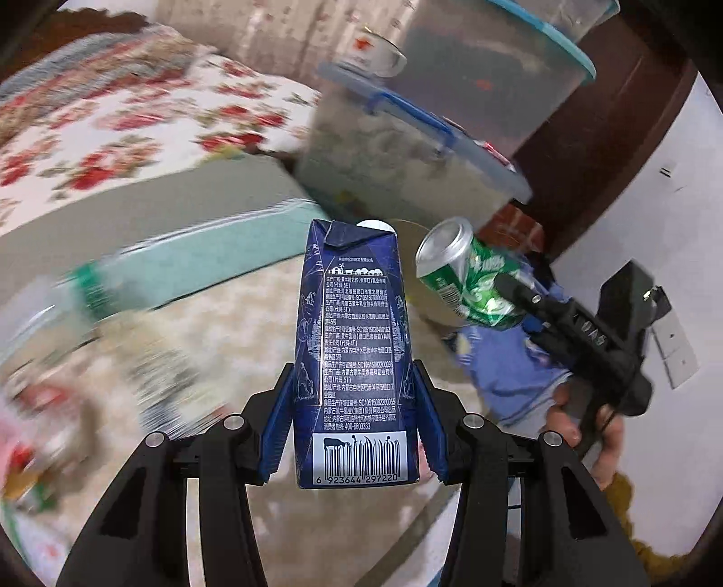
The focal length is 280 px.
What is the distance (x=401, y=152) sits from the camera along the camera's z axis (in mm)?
430

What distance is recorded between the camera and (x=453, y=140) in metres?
0.356

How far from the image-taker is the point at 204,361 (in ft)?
0.629

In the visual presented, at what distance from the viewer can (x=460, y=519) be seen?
0.147 feet

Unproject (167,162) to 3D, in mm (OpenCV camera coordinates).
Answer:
(-365, -276, 400)

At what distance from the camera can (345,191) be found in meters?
0.533

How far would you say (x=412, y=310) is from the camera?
31.6 cm

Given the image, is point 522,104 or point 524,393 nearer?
point 522,104

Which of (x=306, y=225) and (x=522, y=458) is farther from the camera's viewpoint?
(x=306, y=225)

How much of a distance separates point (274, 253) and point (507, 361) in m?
0.632

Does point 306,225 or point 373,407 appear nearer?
point 373,407

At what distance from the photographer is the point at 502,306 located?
0.207 meters

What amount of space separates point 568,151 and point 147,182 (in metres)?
1.421

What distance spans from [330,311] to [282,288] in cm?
16.6

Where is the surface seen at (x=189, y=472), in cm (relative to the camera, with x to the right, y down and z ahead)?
(-4.9, 5.0, 6.0)

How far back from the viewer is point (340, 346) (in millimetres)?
109

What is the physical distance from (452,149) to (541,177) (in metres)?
0.910

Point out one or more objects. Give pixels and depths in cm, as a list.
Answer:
- upright carton (354, 342): 11.1 cm
